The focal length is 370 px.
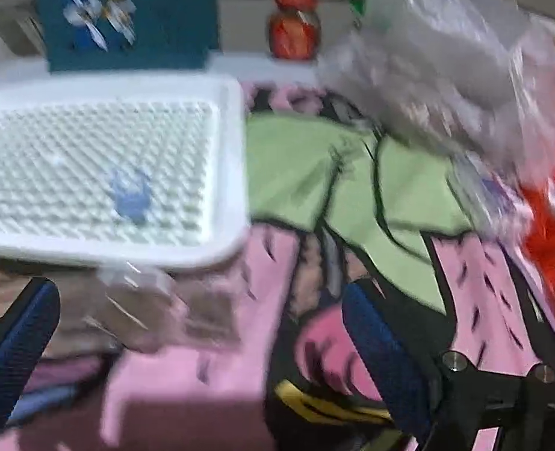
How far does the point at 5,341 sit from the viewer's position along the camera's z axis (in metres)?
0.067

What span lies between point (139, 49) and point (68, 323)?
0.423 meters

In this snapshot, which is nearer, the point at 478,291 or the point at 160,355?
the point at 160,355

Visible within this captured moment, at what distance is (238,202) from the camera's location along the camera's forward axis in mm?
212

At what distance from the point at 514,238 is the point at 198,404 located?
9.65 inches

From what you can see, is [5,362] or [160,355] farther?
[160,355]

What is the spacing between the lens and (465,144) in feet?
0.970

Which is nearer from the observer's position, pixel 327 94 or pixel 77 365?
pixel 77 365

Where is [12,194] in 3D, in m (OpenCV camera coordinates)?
(-0.199, -0.019, 0.228)

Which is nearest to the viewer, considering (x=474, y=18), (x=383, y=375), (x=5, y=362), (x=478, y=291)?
(x=5, y=362)

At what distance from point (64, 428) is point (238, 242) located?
0.130m

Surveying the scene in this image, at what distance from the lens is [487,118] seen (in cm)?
28.3

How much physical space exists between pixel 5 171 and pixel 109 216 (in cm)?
12.5

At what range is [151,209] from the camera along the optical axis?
0.770 ft

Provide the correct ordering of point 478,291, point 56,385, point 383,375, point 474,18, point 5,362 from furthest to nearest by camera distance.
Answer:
point 474,18 > point 478,291 > point 56,385 > point 383,375 > point 5,362

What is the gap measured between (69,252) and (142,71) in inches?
15.26

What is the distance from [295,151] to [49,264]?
22.0 centimetres

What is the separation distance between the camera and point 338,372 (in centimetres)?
17.6

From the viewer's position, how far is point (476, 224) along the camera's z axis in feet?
0.838

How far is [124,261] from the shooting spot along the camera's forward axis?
0.563ft

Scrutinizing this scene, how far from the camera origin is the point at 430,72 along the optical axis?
1.068 ft

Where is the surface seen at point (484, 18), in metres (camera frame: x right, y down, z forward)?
(0.212, -0.183, 0.274)

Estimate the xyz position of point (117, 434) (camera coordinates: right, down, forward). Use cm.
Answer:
(-6.6, 9.8, 13.8)
